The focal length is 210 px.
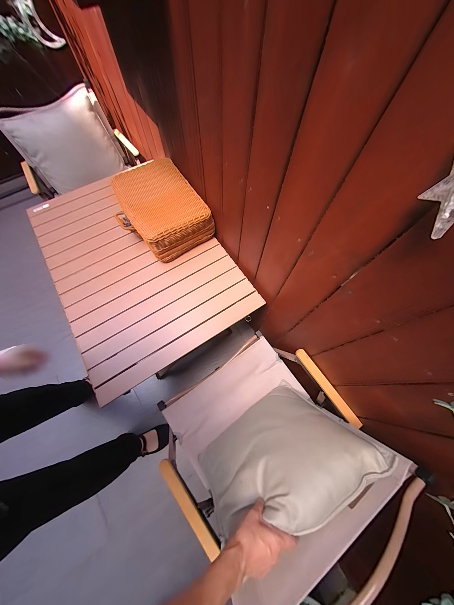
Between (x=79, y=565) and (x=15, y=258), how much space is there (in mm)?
1537

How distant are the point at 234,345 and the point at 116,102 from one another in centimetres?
127.0

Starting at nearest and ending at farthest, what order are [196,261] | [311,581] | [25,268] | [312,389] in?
[311,581] < [196,261] < [312,389] < [25,268]

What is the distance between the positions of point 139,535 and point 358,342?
116.1 cm

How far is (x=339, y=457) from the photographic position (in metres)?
0.45

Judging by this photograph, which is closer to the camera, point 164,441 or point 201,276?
point 201,276

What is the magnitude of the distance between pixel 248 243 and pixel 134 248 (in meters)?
0.44

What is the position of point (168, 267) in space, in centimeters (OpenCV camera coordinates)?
(-21.9, -13.1, 78.6)

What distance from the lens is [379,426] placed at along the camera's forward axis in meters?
0.56

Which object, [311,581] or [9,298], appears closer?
[311,581]

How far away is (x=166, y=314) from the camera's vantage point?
2.299ft

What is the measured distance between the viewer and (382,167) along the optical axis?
248mm

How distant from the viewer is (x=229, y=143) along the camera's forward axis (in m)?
0.47

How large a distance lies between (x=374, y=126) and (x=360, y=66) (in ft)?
0.19

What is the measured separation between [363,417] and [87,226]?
3.834ft

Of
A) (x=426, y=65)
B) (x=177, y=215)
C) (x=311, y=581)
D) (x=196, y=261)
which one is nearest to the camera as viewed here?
(x=426, y=65)

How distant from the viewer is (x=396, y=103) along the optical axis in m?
0.21

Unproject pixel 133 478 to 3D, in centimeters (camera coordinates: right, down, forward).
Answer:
(-41.9, 78.8, 93.3)

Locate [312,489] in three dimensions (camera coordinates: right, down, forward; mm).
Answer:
(172, 377, 420)

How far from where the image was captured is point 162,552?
84.3 cm

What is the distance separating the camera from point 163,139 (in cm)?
74.7

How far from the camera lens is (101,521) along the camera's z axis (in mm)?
857

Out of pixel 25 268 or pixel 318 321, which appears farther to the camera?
pixel 25 268
